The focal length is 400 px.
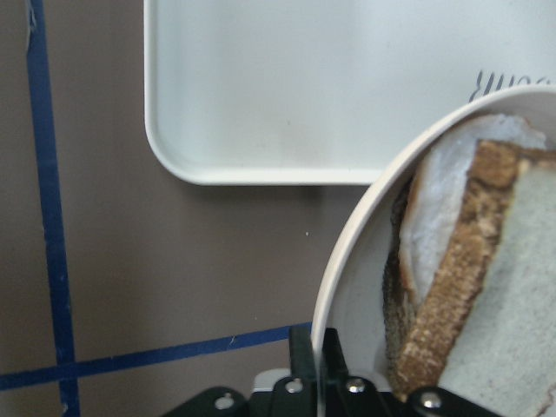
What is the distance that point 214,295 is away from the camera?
0.876ft

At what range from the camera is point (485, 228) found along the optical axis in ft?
0.473

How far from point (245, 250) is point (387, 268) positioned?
121 mm

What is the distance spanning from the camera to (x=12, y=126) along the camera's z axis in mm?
210

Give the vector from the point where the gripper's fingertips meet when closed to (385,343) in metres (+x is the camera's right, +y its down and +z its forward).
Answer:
(0.034, 0.002, 0.018)

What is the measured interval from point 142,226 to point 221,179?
0.181ft

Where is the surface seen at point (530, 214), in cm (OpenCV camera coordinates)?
(9.2, 0.1, 14.8)

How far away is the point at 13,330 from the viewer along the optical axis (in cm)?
22.6

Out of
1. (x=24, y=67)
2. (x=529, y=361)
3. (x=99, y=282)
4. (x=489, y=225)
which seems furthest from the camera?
(x=99, y=282)

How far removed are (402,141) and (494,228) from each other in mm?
166

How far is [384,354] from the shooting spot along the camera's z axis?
0.585ft

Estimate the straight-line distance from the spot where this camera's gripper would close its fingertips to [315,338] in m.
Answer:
0.017

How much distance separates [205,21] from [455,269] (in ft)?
0.627

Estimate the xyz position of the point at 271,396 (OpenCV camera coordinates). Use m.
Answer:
(-0.002, 0.051, 0.111)

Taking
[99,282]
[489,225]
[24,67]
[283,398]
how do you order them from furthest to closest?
[99,282], [24,67], [489,225], [283,398]

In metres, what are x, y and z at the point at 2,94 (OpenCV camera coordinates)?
(-0.143, -0.060, 0.206)

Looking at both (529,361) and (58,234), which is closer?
(529,361)

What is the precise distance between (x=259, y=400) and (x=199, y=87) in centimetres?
18.3

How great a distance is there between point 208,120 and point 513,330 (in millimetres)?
190

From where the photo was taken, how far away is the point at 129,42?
22.3cm

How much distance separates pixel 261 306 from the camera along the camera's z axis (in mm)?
281

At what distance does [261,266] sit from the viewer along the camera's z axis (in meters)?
0.276

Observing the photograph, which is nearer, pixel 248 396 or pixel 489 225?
pixel 489 225

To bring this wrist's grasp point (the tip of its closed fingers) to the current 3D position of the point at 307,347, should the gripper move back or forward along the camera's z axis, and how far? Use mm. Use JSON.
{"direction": "back", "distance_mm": 19}

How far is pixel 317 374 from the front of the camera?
13.3cm

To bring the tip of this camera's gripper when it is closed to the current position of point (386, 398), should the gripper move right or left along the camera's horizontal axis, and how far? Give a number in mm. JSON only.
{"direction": "right", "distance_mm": 18}

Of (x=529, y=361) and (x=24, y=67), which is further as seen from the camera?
(x=24, y=67)
